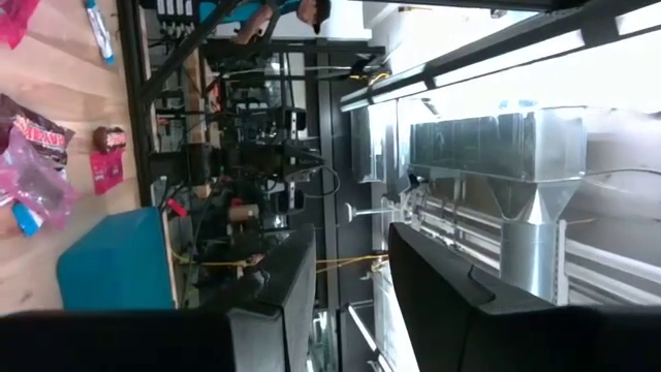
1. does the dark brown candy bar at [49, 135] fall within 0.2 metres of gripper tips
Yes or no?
No
